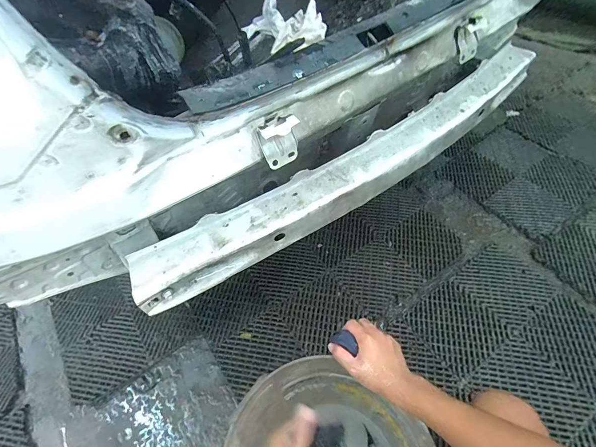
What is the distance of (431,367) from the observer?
0.803 meters

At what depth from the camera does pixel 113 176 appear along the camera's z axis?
0.388 metres

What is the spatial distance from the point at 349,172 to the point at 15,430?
1.001m

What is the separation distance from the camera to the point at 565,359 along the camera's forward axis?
0.771 meters

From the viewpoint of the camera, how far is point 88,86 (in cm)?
31.5

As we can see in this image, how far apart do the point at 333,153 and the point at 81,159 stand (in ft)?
1.670

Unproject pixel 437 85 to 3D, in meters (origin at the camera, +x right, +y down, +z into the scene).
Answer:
(0.358, -0.356, 0.843)

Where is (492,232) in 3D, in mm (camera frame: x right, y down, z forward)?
(601, 27, 1022)

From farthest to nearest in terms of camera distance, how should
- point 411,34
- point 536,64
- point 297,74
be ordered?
point 536,64 → point 411,34 → point 297,74

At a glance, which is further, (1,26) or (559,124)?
(559,124)

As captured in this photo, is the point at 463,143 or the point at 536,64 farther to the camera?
the point at 536,64

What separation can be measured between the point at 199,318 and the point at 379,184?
0.636 meters

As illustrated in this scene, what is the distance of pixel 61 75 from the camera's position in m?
0.296

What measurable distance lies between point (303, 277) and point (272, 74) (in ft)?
2.156

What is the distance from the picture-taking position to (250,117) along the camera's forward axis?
1.468 feet

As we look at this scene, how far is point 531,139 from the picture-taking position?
1.226 metres

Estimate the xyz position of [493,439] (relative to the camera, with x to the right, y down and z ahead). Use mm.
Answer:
(222, 245, 381)

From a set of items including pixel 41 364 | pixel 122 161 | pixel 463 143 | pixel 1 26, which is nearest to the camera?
pixel 1 26

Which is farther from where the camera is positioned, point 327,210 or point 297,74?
point 327,210

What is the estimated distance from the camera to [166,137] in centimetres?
39.5

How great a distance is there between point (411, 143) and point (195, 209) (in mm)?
439

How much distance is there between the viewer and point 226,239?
0.550 m

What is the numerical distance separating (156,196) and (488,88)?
2.337 feet
